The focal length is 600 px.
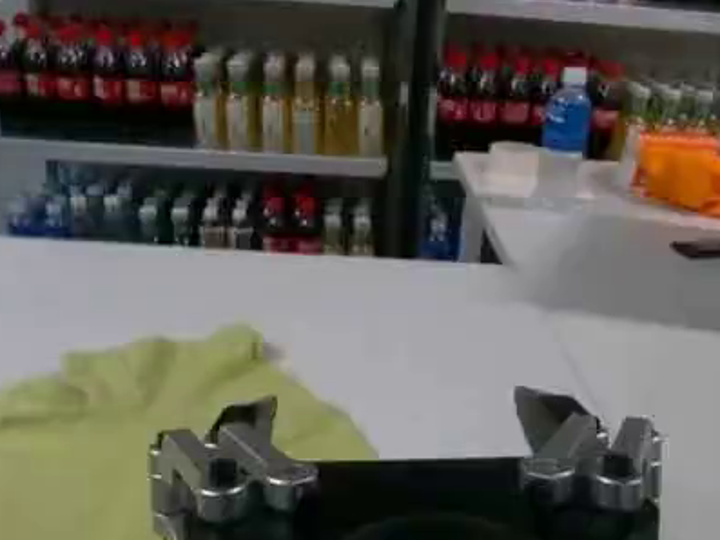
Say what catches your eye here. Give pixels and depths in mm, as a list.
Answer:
- shirt [17,461]: 367 mm

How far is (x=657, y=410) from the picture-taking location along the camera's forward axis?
17.68 inches

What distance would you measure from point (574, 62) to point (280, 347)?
3.882ft

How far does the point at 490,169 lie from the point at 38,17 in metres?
1.12

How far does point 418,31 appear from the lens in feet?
3.83

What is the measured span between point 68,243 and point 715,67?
1681mm

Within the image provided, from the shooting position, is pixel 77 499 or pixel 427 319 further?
pixel 427 319

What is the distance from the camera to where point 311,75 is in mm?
1326

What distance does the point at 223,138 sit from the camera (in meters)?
1.37

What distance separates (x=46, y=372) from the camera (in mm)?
457

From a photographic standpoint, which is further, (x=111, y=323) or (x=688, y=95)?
(x=688, y=95)

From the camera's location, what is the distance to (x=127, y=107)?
134.7cm

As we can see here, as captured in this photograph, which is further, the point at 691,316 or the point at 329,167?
the point at 329,167

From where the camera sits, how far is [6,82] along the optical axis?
132.2 centimetres

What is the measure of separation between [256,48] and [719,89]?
1.14 meters

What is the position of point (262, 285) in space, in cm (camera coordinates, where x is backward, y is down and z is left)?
(-61.5, 1.6, 9.9)

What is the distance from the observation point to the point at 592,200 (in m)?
0.98

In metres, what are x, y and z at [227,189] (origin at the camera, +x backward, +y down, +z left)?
(-1.577, -0.208, 0.341)
